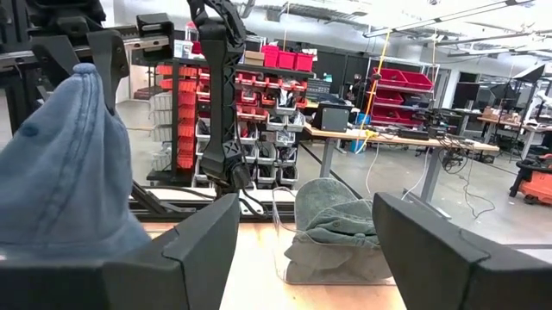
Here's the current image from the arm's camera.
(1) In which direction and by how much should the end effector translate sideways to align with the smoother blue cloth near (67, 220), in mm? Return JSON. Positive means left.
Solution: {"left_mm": 162}
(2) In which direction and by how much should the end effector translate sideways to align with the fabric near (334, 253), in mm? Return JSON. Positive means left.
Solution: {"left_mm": -78}
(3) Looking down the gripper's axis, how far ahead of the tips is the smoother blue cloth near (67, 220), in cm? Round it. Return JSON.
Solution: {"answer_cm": 7}
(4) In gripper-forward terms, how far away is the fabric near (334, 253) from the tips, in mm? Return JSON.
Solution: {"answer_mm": 256}
